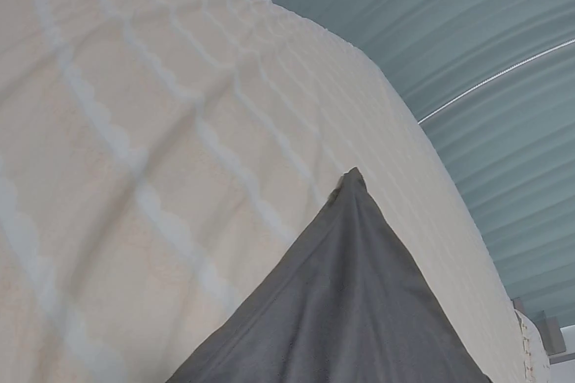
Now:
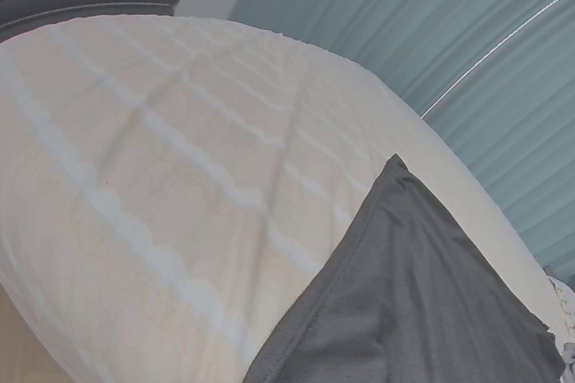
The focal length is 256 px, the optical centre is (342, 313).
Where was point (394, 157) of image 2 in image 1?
[353, 172]
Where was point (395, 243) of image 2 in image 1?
[296, 321]
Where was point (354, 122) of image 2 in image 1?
[312, 117]
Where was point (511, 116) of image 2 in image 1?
[514, 139]
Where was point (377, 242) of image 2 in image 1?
[259, 326]
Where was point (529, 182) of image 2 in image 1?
[518, 211]
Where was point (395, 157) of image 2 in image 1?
[354, 171]
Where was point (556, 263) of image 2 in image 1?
[527, 296]
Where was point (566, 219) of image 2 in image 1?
[546, 255]
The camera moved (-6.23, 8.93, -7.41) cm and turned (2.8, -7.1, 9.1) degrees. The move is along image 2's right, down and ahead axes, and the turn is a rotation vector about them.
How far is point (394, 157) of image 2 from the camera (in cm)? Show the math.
Same point in image 1: (353, 172)
Lens distortion: too large to triangulate
Estimated depth ≈ 36.1 cm
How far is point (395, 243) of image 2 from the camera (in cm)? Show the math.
Same point in image 1: (296, 321)
Lens distortion: small
Corrected for the turn = (296, 321) rotated by (-2.8, 7.1, -9.1) degrees = (331, 338)
Shift in y = 338 - 243 = 95 px
Pixels from centre = 338 - 313 = 25 px
Depth = (focal length × move down - pixels from centre × move ahead) / shift = (256 × 8.93 - 25 × (-7.41)) / 95 = (2286.08 - (-185.25)) / 95 = 2471.33 / 95 = 26.0 cm
